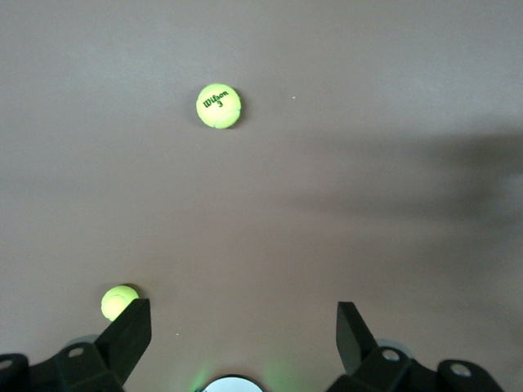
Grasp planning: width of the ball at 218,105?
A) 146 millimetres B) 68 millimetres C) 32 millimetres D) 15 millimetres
B
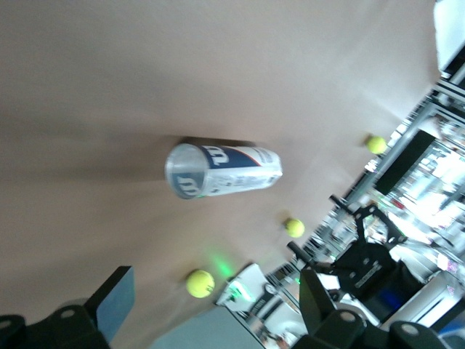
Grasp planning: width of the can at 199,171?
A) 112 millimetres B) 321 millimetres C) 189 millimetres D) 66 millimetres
D
